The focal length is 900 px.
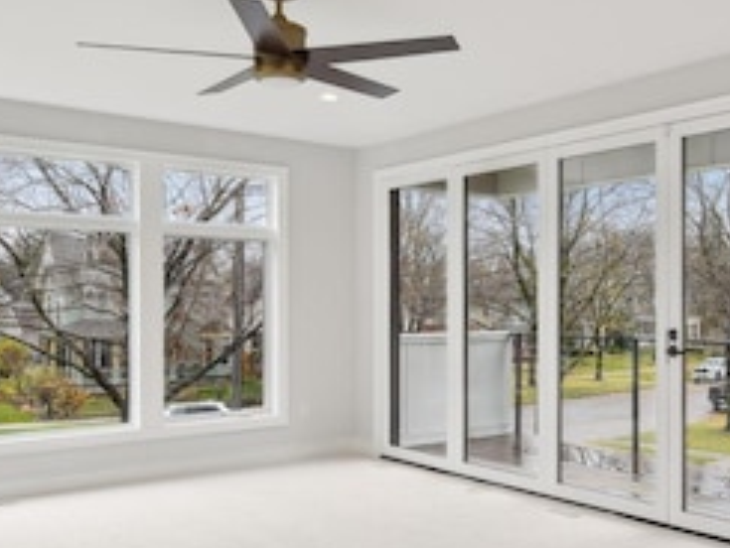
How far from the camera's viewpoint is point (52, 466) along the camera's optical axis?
599cm

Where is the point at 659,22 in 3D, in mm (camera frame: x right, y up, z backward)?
(1317, 1111, -3921)

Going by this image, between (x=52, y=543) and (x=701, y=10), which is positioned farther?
(x=52, y=543)

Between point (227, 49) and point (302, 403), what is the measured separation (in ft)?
10.4

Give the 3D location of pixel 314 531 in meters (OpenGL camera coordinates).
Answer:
(-0.24, -1.36, -4.75)

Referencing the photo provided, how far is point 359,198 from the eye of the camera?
285 inches

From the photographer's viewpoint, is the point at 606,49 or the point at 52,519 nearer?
the point at 606,49

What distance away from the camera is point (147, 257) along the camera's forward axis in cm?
634

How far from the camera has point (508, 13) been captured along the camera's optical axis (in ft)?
12.8

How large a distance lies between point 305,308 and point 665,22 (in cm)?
379

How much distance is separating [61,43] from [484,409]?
11.0ft

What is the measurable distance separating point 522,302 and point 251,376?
2287 millimetres

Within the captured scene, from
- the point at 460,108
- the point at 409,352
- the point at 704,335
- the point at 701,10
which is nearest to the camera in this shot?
the point at 701,10

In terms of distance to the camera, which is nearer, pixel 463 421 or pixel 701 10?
pixel 701 10

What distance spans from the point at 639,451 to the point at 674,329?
91 centimetres

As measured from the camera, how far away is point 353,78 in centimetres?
375

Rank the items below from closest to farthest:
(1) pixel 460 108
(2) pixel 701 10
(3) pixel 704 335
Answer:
(2) pixel 701 10 → (3) pixel 704 335 → (1) pixel 460 108

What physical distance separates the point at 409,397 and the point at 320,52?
12.3ft

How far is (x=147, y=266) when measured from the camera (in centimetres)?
633

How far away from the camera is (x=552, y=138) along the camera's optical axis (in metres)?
5.35

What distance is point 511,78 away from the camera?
4985mm

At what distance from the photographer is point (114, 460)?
6189 mm

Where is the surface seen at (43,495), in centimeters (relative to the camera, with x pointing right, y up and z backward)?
(-194, -138, -579)
